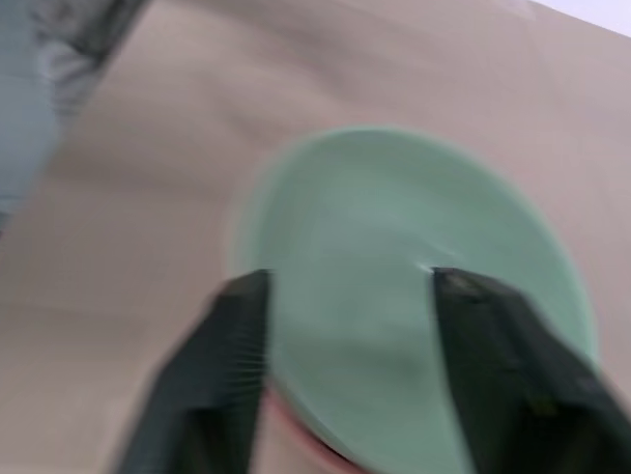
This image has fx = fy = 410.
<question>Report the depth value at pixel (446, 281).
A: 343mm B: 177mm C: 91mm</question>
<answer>C</answer>
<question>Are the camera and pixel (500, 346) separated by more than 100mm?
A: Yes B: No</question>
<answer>B</answer>
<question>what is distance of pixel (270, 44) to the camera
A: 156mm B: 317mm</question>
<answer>B</answer>
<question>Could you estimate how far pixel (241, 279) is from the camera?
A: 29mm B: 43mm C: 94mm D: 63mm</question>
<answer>C</answer>
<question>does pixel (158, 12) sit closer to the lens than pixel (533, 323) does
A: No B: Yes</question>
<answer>A</answer>
